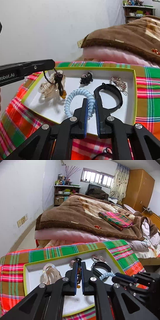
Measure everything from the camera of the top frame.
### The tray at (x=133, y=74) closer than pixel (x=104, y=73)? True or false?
True

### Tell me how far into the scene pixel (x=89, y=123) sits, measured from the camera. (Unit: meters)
~0.159m

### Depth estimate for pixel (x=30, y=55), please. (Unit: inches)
~31.4in

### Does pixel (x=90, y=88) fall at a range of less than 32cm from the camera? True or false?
True

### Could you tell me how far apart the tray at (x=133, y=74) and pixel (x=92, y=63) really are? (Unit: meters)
~0.142m

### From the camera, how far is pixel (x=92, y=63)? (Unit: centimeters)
~29.0cm

